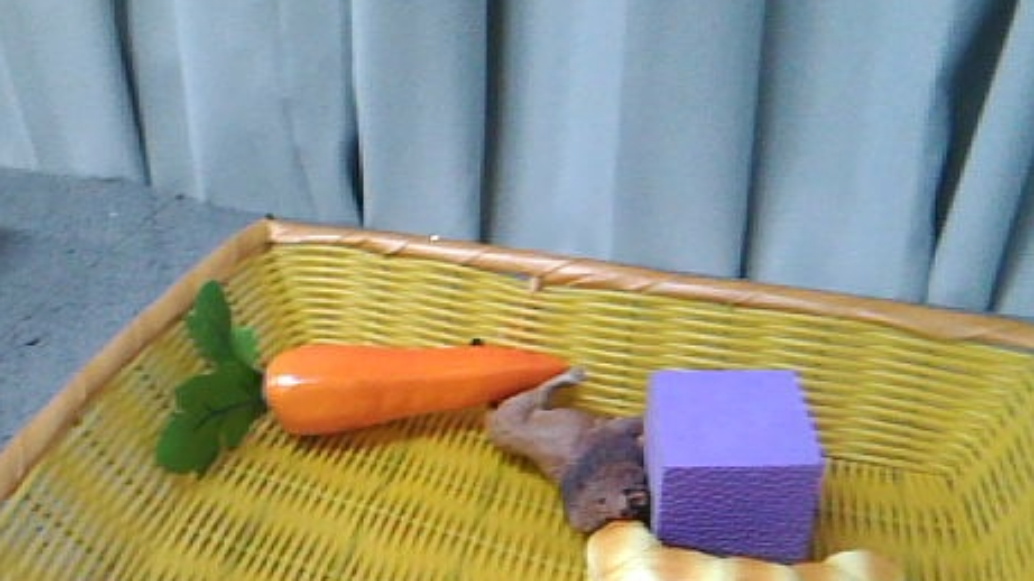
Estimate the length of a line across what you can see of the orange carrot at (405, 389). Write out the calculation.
True size ~ 11.8 cm
Edge pixels: (265, 389), (525, 389)
Apparent size = 525 - 265 = 260 px
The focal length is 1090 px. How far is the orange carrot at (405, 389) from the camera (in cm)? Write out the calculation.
Distance from the camera = focal length * true size / apparent size = 1090 * 11.8 / 260 = 49.5 cm
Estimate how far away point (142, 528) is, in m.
0.444
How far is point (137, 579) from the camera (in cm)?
42.7
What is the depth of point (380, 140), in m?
0.666
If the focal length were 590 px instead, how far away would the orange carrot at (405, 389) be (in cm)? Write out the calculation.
Distance from the camera = focal length * true size / apparent size = 590 * 11.8 / 260 = 26.8 cm
